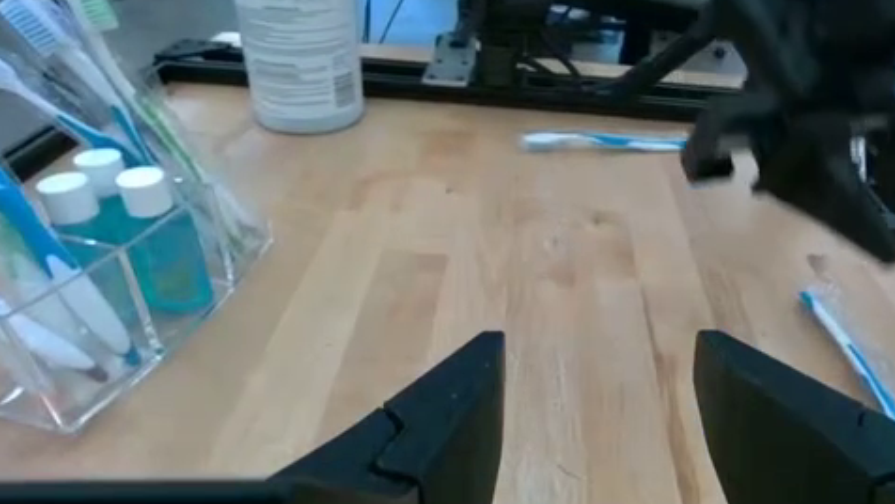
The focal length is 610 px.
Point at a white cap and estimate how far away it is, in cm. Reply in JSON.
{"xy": [66, 192], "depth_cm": 30.9}
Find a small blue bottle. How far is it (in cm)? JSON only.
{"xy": [166, 249], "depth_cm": 33.4}
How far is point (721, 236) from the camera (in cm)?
50.0
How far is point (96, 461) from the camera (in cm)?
29.0
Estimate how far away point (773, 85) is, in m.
0.328
